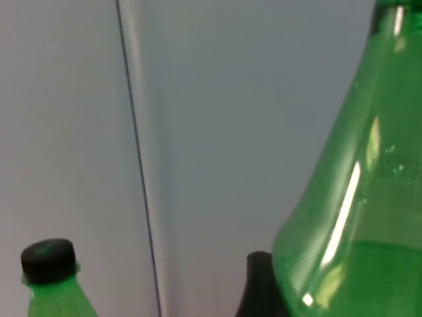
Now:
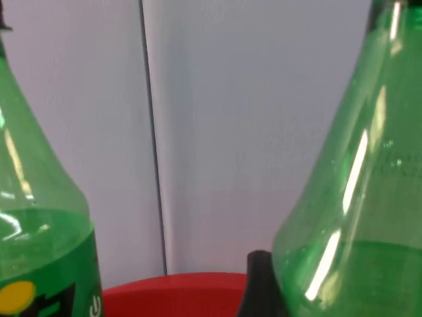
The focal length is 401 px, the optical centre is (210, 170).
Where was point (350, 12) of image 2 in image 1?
[280, 167]
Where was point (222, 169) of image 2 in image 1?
[200, 264]
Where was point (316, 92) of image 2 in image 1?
[262, 216]
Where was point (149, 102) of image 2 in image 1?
[145, 217]
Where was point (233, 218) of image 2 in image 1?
[210, 298]
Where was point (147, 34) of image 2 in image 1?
[143, 173]
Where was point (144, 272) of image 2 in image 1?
out of view
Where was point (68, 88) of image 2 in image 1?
[86, 207]
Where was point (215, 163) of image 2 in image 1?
[195, 260]
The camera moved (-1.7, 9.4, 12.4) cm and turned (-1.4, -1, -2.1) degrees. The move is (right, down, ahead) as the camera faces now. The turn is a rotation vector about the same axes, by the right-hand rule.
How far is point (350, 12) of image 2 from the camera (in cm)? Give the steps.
Same point in image 1: (280, 167)
Lens distortion: small
With the camera's turn undone = (280, 167) rotated by (1.4, 1, 2.1) degrees = (288, 160)
Parallax in y = 160 − 12 = 148 px
Pixels from centre = 160 − 170 = -10 px
Depth = (focal length × move down − pixels from centre × move ahead) ÷ parallax = (401 × 9.4 − (-10) × 12.4) ÷ 148 = (3769.4 − (-124)) ÷ 148 = 3893.4 ÷ 148 = 26.3 cm
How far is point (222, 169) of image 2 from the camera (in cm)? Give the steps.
Same point in image 1: (200, 264)
Lens distortion: small
With the camera's turn undone = (200, 264) rotated by (1.4, 1, 2.1) degrees = (204, 253)
Parallax in y = 253 − 169 = 84 px
Pixels from centre = 253 − 170 = 83 px
Depth = (focal length × move down − pixels from centre × move ahead) ÷ parallax = (401 × 9.4 − 83 × 12.4) ÷ 84 = (3769.4 − 1029.2) ÷ 84 = 2740.2 ÷ 84 = 32.6 cm
